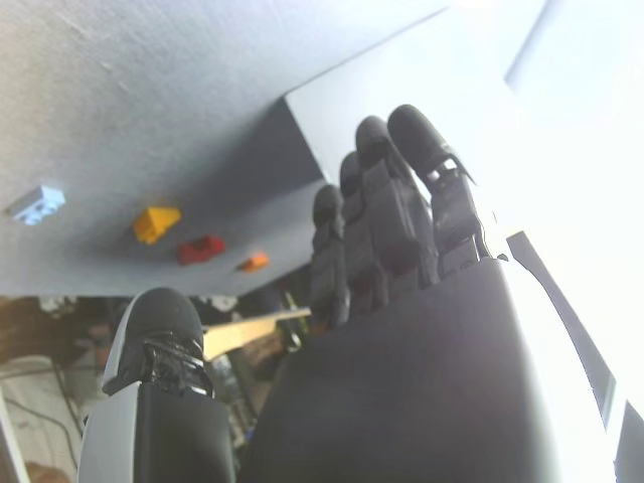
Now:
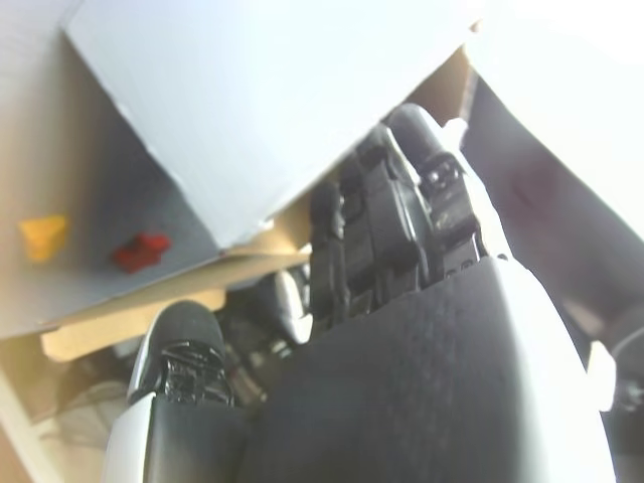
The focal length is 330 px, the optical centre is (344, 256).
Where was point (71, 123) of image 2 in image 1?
[237, 150]
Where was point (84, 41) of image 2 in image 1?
[302, 115]
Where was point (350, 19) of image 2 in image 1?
[501, 174]
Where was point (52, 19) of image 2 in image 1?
[281, 90]
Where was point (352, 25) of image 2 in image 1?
[502, 178]
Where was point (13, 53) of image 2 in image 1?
[244, 103]
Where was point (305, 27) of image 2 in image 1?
[472, 169]
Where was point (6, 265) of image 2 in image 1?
[108, 237]
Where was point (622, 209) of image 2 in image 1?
[583, 308]
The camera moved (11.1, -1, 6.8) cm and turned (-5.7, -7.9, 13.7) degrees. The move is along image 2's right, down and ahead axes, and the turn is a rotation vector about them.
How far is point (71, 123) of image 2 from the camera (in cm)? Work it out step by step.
In image 1: (237, 150)
Lens distortion: small
With the camera's turn undone = (237, 150) rotated by (5.7, 7.9, -13.7) degrees = (257, 141)
Parallax in x = 257 - 71 = 186 px
Pixels from centre = 257 - 344 = -87 px
Depth = (focal length * move right - pixels from centre * move ahead) / parallax = (330 * 11.1 - (-87) * 6.8) / 186 = (3663 - (-591.6)) / 186 = 4254.6 / 186 = 22.9 cm
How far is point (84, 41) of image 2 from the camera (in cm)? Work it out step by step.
In image 1: (302, 115)
Lens distortion: too large to triangulate
Depth ≈ 16.7 cm
